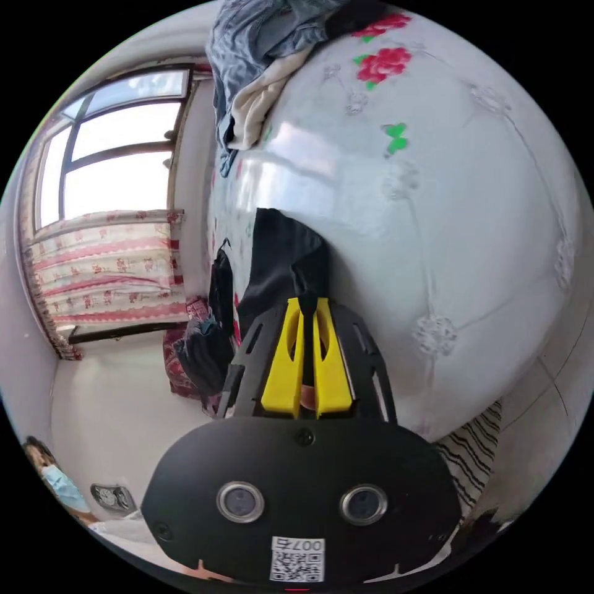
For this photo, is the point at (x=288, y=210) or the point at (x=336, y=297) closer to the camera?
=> the point at (x=336, y=297)
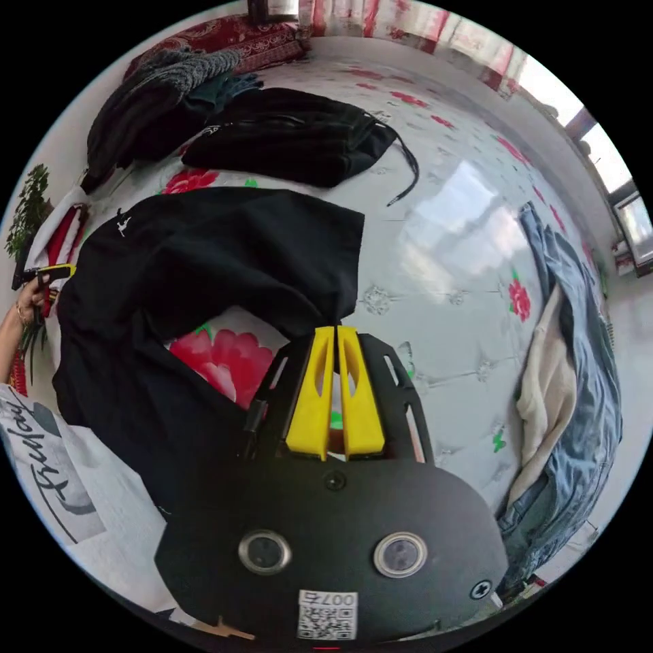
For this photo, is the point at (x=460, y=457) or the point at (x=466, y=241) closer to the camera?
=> the point at (x=460, y=457)
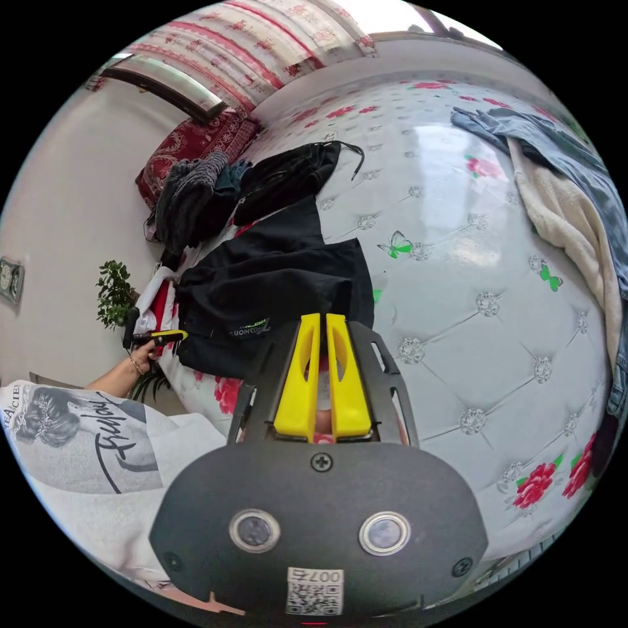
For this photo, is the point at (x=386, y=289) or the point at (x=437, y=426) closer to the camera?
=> the point at (x=437, y=426)
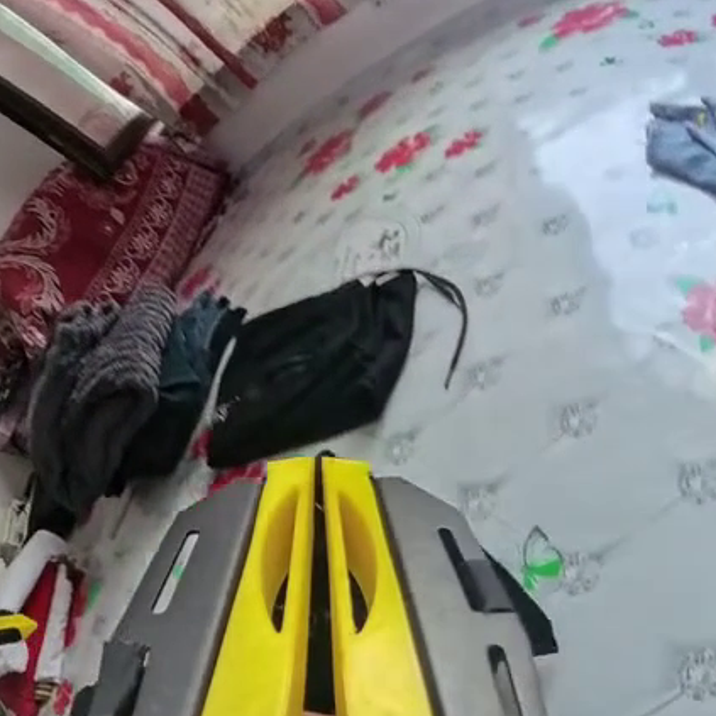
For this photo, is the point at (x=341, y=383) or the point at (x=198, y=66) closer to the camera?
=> the point at (x=341, y=383)
